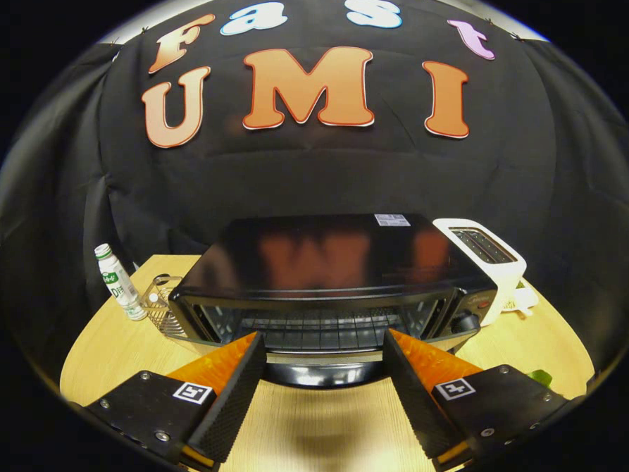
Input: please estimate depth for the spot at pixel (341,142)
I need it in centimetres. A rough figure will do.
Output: 54 centimetres
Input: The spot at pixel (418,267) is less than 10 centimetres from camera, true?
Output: no
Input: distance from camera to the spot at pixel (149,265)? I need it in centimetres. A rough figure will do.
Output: 54 centimetres
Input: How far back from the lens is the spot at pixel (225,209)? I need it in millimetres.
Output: 658 millimetres
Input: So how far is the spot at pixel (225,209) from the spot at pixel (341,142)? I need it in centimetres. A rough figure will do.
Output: 40 centimetres
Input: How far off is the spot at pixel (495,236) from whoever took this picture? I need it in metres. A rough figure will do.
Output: 0.33 metres
